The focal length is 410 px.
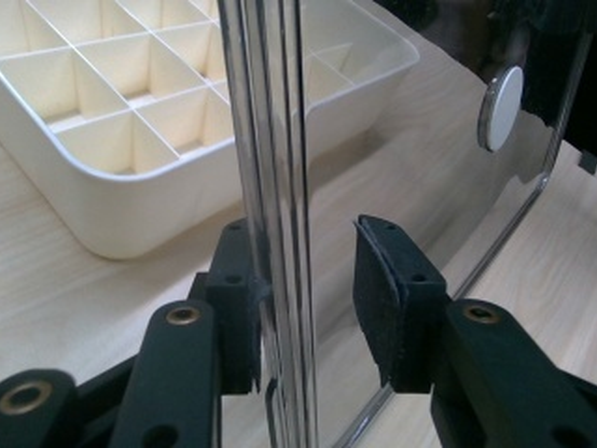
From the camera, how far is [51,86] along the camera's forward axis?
24.1 cm

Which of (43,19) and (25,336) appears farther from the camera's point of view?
(43,19)

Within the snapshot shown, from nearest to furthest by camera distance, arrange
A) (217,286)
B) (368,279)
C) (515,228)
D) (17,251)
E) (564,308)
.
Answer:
(217,286)
(368,279)
(17,251)
(564,308)
(515,228)

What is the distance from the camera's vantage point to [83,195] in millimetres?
171

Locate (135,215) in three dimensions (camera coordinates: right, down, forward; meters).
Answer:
(-0.076, -0.004, 0.184)

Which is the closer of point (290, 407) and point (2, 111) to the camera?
point (290, 407)

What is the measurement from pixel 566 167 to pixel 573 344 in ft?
0.814

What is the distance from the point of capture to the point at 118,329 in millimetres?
200

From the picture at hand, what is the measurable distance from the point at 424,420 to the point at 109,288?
189mm

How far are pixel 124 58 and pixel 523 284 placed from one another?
344mm

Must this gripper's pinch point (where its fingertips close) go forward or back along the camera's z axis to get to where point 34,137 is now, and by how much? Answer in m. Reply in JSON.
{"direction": "forward", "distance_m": 0.060}

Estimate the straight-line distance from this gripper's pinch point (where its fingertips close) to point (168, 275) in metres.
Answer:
0.138

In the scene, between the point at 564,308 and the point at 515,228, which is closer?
the point at 564,308

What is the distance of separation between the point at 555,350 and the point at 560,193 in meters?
0.206

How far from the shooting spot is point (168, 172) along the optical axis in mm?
171

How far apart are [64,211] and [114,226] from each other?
4.2 cm

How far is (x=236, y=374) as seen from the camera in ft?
0.252

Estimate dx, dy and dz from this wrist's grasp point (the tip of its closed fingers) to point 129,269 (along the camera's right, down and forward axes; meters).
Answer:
(-0.096, 0.018, 0.106)

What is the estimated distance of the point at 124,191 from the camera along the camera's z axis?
0.540 feet

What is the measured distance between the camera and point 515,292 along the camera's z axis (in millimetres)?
323

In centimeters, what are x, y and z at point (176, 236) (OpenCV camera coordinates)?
(-7.5, 0.7, 24.3)

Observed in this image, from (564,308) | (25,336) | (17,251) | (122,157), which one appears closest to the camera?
(25,336)

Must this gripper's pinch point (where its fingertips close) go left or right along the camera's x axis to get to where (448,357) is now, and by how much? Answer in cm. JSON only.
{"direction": "right", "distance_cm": 2.5}

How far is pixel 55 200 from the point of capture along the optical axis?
0.207 m

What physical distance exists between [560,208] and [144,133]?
1.320ft

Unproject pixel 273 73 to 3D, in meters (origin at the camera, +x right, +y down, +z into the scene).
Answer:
(-0.004, -0.025, 0.067)

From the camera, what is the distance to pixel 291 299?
0.084m
